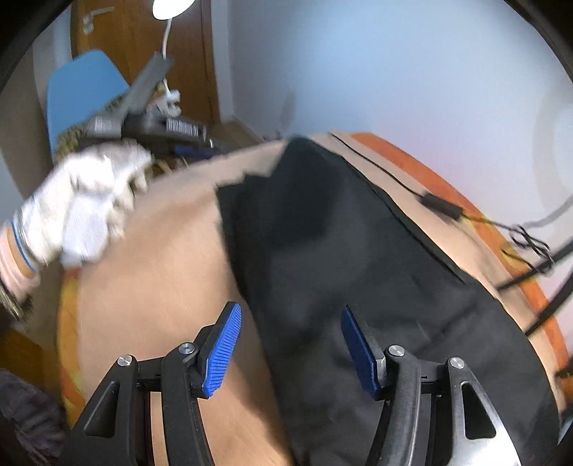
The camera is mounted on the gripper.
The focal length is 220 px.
Let me check the distance from the point at <375, 192> to the pants at <322, 251>. Report lengths in millimeters. Number only.
133
Ranking the pants at <322, 251> and the point at <196, 380> by distance from the camera, which comes out farther?
pants at <322, 251>
checking depth order, the point at <467, 216> or the point at <263, 82> nearer the camera?
point at <467, 216>
Need the farther of the point at <317, 352> and the point at <375, 192> from the camera.
point at <375, 192>
Quick one: depth of the point at <173, 127>? Report lengths in millimeters. Number only.
157
